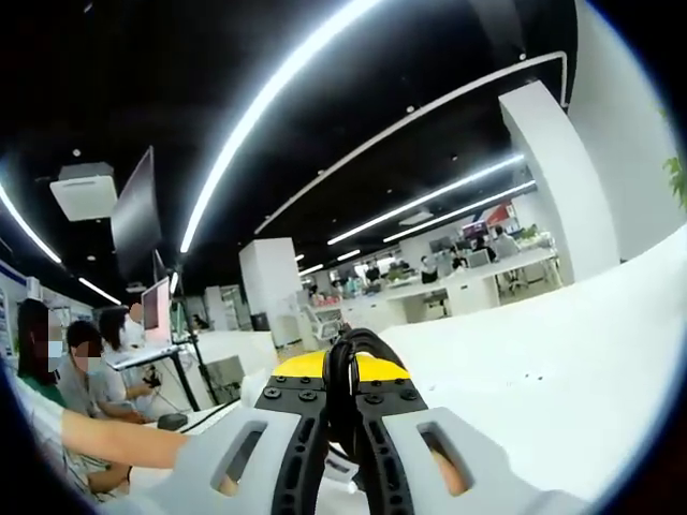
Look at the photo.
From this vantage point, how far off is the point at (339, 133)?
Around 2.52 m.
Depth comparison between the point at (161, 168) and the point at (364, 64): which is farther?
The point at (161, 168) is more distant.
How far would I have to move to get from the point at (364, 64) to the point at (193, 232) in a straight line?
About 3.96 m.
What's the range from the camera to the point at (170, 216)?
Approximately 3.07 m.
